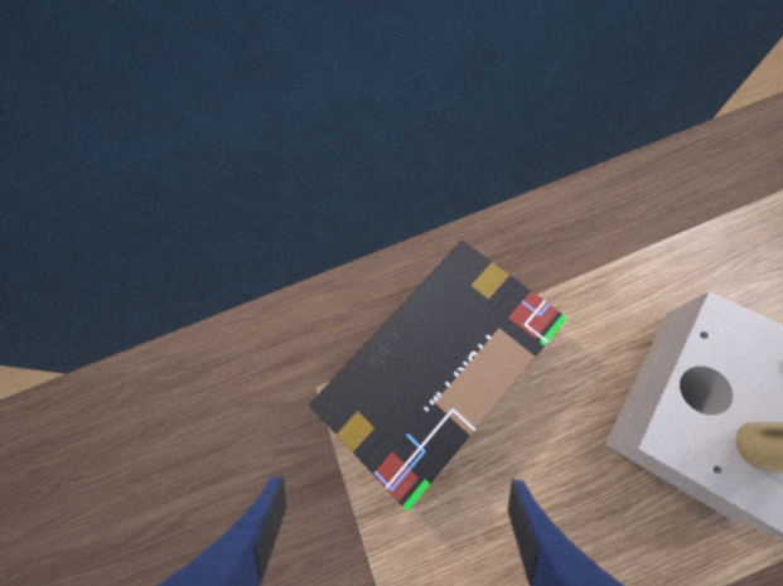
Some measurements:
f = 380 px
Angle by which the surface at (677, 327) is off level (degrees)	90°
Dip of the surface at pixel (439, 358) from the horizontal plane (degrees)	0°
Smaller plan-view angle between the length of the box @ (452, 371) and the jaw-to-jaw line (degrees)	48°
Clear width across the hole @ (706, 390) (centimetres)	3.2 cm
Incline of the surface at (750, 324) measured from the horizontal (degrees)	0°
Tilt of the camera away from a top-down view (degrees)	21°
